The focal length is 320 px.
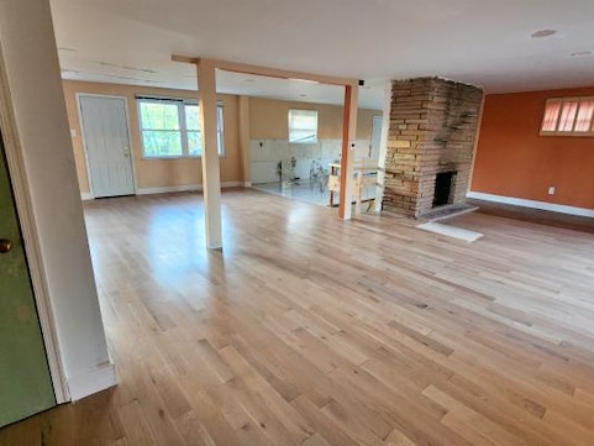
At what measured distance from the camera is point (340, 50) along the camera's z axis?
3358mm

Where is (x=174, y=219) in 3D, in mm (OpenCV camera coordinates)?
(-2098, -61, 5546)

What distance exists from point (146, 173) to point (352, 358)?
22.5 ft

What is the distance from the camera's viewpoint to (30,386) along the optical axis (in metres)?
1.66

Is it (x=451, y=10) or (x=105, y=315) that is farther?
(x=105, y=315)

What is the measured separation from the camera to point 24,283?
156 centimetres

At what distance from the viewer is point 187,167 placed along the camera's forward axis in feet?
26.1

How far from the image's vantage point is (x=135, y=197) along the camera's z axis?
23.7ft

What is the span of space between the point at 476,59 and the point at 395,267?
2.65m

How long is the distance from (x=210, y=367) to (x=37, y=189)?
1372 millimetres

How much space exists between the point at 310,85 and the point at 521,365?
563cm

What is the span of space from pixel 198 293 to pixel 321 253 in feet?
5.33

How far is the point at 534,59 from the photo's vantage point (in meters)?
3.65

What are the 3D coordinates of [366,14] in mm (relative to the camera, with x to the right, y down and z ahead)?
(510, -1533, 2328)

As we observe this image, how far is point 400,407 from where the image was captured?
1749 millimetres

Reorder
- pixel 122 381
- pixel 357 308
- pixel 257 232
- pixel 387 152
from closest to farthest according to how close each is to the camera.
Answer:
pixel 122 381 → pixel 357 308 → pixel 257 232 → pixel 387 152

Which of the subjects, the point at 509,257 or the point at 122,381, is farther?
the point at 509,257

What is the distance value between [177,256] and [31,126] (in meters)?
2.60

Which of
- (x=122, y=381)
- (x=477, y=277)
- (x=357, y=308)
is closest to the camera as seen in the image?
(x=122, y=381)

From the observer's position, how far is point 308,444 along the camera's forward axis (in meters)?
1.53

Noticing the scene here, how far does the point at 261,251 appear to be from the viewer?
408 cm

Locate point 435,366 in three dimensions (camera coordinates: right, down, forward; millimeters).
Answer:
(909, 941, 2063)
